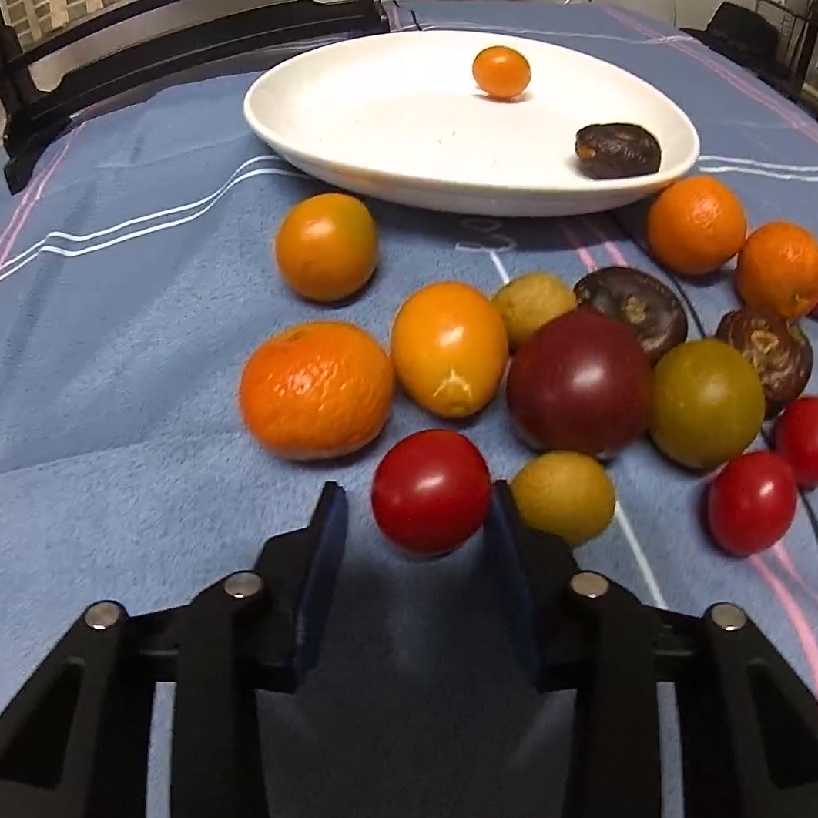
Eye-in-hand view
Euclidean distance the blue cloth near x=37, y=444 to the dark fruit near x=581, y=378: 7.2 inches.
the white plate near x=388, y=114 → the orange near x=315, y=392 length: 8.4 inches.
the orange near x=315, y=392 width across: 1.6 inches.
